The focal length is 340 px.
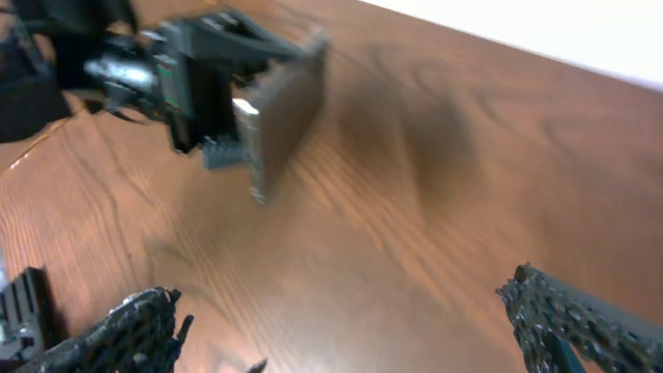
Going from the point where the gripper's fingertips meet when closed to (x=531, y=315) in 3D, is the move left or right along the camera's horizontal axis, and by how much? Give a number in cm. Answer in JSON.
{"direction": "right", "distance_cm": 4.7}

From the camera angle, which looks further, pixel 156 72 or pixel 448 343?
pixel 448 343

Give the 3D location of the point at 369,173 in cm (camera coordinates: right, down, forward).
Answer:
(5.3, -1.5, 44.0)

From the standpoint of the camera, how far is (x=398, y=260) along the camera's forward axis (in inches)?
14.66

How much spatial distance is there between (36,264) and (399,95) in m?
0.645

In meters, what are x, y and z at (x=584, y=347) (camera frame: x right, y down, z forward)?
(0.048, 0.031, 0.063)

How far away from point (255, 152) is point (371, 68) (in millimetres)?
386

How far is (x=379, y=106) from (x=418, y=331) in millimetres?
305

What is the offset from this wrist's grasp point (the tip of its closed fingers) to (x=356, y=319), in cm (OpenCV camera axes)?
(3.0, 10.8, 26.0)

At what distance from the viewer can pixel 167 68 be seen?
231 mm

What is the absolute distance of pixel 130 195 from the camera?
1.855ft

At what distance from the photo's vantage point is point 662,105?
1.206 ft

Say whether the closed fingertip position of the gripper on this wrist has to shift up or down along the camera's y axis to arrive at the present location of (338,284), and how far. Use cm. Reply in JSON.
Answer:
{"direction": "down", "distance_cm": 7.8}

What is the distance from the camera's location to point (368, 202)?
41.9cm

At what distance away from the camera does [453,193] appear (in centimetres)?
39.2

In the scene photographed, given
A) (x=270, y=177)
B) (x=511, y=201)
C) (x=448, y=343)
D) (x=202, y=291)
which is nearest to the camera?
(x=270, y=177)

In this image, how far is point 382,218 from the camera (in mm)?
403

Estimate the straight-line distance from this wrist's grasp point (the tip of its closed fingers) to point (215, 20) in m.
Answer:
0.221

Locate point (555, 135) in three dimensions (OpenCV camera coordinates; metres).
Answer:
(0.264, -0.058, 0.388)

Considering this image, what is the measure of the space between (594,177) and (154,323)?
42.2 cm

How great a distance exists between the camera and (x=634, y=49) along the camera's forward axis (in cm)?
37.0

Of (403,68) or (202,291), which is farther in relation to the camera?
(403,68)

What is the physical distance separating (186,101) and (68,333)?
0.432 metres

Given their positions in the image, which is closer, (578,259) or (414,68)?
(578,259)

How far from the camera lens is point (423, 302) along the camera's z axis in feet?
1.128

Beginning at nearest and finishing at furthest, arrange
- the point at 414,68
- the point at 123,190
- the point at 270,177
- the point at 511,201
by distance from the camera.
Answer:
1. the point at 270,177
2. the point at 511,201
3. the point at 414,68
4. the point at 123,190

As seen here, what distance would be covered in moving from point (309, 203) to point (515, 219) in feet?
0.793
